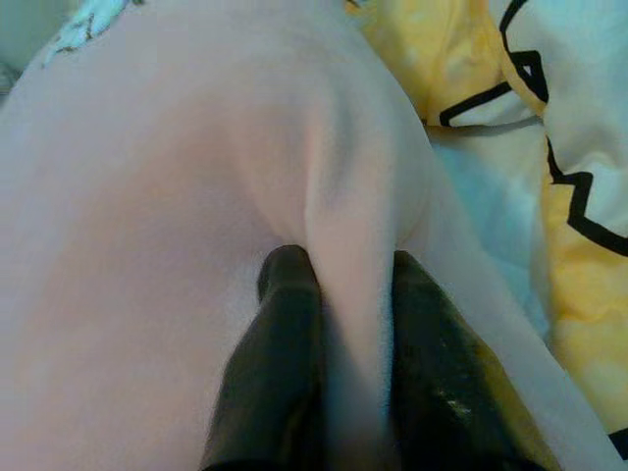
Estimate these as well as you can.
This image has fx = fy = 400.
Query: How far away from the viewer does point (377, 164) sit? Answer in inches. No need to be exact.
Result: 4 inches
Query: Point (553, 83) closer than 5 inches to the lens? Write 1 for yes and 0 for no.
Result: 0
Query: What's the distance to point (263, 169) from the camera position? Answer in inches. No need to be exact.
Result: 4 inches
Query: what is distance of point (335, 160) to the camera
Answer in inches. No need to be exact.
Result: 4 inches
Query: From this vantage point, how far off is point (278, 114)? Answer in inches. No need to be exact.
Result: 4 inches
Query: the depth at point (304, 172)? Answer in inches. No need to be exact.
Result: 4 inches
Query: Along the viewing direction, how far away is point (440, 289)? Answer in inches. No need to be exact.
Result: 3 inches
